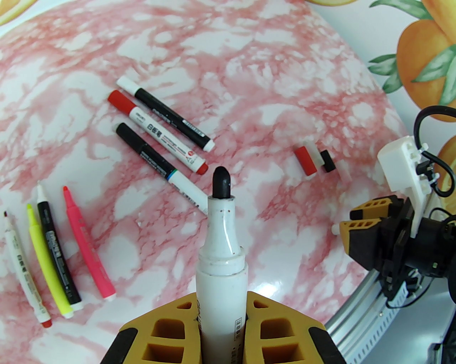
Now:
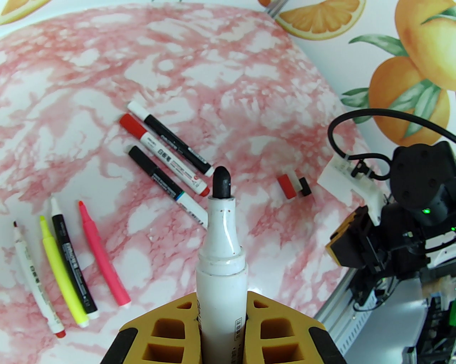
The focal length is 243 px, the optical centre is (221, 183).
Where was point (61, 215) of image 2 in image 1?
[46, 202]
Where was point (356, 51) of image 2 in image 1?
[378, 15]
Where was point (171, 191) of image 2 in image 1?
[161, 170]
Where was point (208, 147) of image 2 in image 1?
[209, 119]
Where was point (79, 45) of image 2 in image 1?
[72, 31]
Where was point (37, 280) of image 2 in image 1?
[24, 270]
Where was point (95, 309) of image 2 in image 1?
[79, 300]
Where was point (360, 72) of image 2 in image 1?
[385, 37]
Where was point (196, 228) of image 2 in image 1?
[193, 212]
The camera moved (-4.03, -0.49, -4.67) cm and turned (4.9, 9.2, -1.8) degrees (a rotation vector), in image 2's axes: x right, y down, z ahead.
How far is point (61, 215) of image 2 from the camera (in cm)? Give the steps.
In image 1: (46, 202)
Lens distortion: too large to triangulate
Depth ≈ 20.5 cm
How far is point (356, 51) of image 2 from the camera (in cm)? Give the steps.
In image 1: (378, 15)
Lens distortion: too large to triangulate
Depth ≈ 53.2 cm
